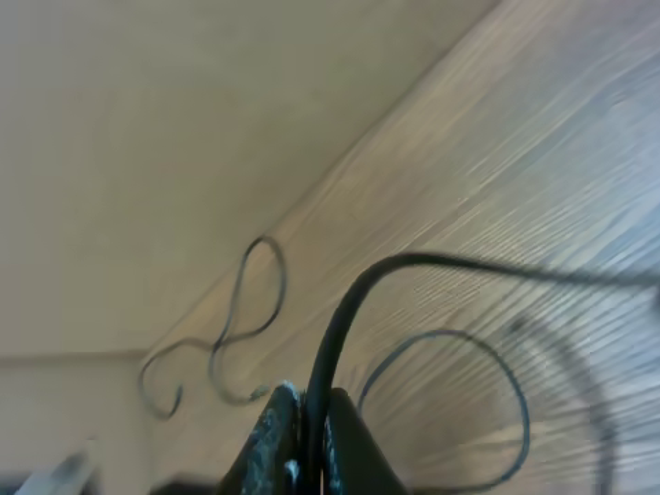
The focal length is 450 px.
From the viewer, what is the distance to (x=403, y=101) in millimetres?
539

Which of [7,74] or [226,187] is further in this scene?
[226,187]

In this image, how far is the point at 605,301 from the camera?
14.82 inches

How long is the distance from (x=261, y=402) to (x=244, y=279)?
194 millimetres

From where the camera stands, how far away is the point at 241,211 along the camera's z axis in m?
0.632

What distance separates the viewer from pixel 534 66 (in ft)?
1.421

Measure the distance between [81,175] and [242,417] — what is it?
0.436 m

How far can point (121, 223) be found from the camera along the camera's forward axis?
0.566m

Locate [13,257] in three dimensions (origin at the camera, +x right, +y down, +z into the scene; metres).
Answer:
(-0.398, 0.013, 0.547)

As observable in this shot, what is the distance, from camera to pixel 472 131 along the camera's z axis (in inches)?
18.64

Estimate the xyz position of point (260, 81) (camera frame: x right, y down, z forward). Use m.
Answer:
(-0.072, -0.170, 0.455)

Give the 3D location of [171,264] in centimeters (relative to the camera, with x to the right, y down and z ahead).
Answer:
(-24.8, 2.7, 69.0)

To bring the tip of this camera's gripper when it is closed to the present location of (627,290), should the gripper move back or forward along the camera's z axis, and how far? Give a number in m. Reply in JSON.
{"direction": "forward", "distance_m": 0.271}

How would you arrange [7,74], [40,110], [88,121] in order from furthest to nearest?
[88,121] > [40,110] > [7,74]

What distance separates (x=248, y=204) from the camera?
0.626 meters

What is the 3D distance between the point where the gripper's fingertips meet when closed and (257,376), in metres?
0.622

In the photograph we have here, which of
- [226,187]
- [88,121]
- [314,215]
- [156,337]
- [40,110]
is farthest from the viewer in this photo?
[156,337]

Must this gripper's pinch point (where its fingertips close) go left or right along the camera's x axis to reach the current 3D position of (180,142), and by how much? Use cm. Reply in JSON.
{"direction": "left", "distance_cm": 16.2}

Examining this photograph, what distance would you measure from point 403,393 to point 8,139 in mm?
477

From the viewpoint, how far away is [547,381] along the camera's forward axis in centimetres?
40.2

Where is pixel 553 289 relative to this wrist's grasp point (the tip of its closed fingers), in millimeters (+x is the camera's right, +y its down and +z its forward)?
(204, 4, 311)

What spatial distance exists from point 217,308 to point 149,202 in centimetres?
28.0

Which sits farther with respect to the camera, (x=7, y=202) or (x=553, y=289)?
(x=7, y=202)

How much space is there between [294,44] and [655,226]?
35.2cm

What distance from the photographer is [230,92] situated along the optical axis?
0.454 meters

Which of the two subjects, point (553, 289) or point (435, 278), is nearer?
point (553, 289)

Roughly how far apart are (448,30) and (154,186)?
0.379 metres
